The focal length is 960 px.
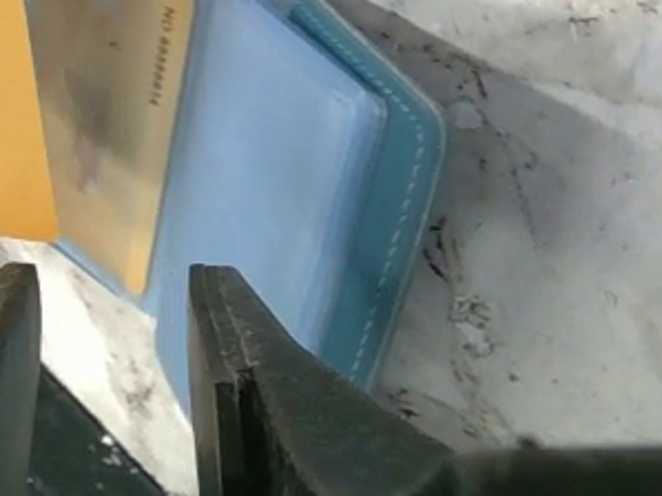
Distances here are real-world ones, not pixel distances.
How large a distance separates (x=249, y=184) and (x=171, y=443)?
0.359ft

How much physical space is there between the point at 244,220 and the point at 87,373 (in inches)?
4.57

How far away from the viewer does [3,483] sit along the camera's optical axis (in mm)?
101

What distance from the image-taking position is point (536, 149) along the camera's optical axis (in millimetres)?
181

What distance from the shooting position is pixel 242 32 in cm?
18.6

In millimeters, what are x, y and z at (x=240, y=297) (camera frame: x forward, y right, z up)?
(125, -12, -6)

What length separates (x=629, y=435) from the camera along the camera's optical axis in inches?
7.50

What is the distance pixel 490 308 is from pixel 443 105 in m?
0.041

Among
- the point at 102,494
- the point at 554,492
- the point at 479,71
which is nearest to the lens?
the point at 554,492

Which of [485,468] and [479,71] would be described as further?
[479,71]

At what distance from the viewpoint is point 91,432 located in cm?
29.6

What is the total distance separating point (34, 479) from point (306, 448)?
27.3 centimetres

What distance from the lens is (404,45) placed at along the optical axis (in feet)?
0.618

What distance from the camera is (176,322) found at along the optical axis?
0.789ft

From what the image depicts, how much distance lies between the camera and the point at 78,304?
0.278 m

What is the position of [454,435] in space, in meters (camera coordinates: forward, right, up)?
(0.214, 0.025, -0.039)

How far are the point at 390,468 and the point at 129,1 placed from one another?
0.521ft

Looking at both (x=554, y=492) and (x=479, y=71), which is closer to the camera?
(x=554, y=492)

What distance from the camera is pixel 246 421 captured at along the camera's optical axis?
0.089 meters

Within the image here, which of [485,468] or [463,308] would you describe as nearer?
[485,468]

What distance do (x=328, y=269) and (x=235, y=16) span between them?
0.179 feet

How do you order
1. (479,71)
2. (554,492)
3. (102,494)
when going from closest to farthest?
1. (554,492)
2. (479,71)
3. (102,494)

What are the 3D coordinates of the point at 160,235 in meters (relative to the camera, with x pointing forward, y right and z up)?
(0.230, -0.042, 0.003)
